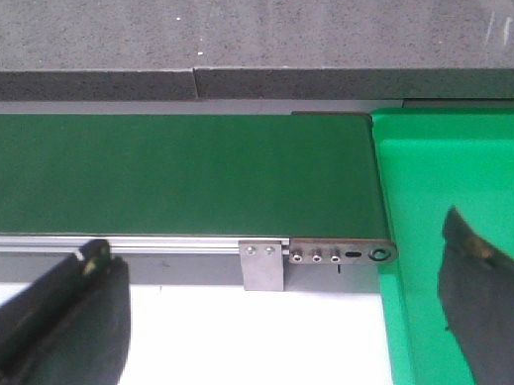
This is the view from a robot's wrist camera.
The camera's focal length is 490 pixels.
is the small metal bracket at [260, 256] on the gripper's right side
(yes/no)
no
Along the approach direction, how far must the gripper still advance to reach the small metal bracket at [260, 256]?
22.7 centimetres
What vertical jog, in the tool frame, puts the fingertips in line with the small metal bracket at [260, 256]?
down: 15.2 centimetres
